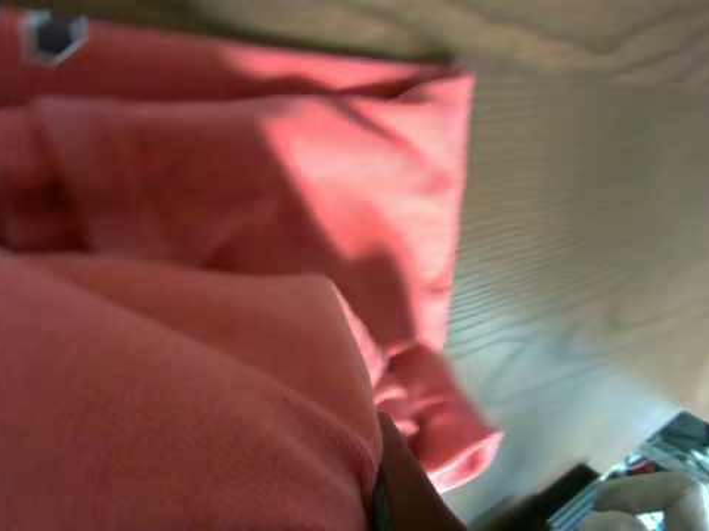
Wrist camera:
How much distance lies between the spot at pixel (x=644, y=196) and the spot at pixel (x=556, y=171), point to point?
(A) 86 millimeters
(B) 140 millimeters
B
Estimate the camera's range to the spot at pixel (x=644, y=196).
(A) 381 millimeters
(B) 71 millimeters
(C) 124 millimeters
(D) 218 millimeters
A
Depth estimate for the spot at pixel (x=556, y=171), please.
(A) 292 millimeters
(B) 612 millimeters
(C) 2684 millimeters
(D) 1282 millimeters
A
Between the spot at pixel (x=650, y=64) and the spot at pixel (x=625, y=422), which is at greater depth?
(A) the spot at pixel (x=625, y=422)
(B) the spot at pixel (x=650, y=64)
A
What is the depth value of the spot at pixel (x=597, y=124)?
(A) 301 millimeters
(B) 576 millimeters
A
